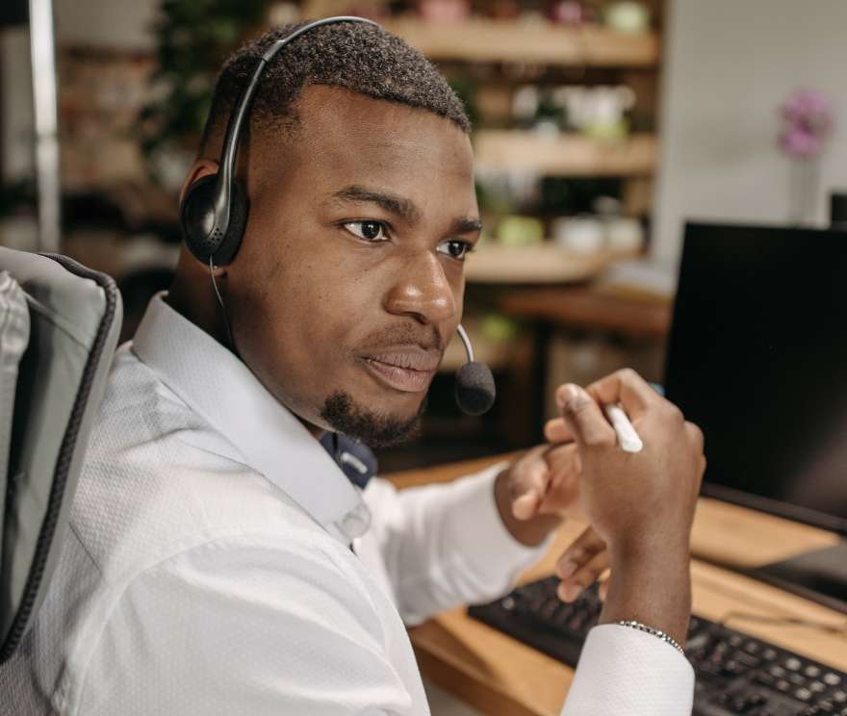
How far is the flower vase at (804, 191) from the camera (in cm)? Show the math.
Edge pixels: (805, 156), (803, 226)
True span ≈ 25.6 cm
Span in the image = √((805 − 803)² + (226 − 156)²) = 70 px
Focal length ≈ 940 px
Distance from the camera = focal length × true span / span in the image = 940 × 25.6 / 70 = 343.8 cm
